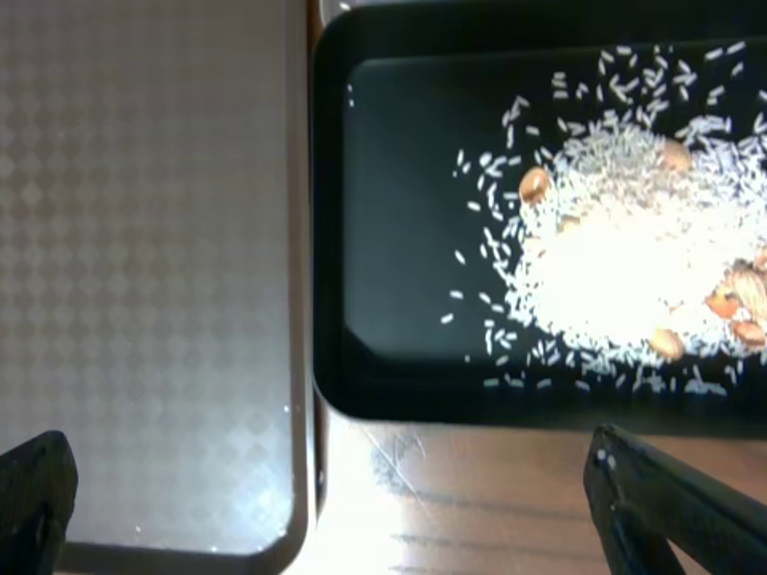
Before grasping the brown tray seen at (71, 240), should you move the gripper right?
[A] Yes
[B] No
B
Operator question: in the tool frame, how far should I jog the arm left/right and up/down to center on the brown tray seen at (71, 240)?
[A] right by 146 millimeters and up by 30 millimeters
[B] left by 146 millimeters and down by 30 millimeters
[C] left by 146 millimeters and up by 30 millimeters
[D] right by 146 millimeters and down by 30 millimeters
B
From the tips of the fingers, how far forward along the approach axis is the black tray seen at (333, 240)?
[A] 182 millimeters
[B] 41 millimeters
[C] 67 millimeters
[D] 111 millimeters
A
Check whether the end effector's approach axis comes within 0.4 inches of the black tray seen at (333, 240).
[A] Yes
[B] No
B
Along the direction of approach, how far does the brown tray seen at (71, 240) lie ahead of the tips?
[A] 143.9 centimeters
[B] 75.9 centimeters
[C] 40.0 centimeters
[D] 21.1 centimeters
D
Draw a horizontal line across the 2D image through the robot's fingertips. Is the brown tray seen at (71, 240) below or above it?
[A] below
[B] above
B
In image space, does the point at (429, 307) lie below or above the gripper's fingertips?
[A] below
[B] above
B
